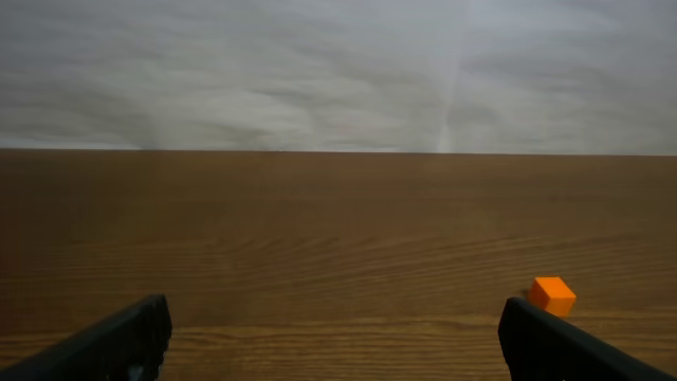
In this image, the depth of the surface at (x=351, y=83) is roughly 59 centimeters.
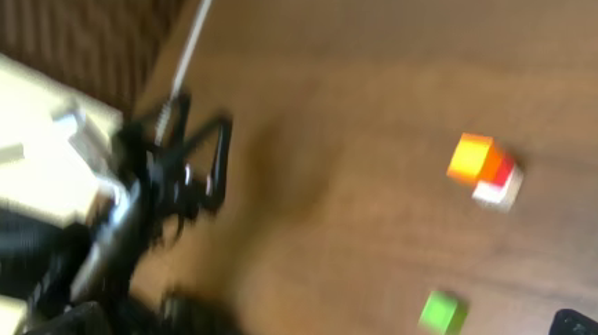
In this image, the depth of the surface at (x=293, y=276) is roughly 51 centimeters.
